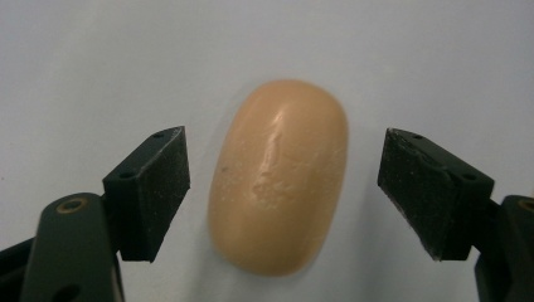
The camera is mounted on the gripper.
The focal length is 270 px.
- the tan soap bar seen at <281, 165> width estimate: 6 centimetres.
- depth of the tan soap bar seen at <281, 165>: 12 centimetres.
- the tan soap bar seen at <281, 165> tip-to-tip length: 9 centimetres.
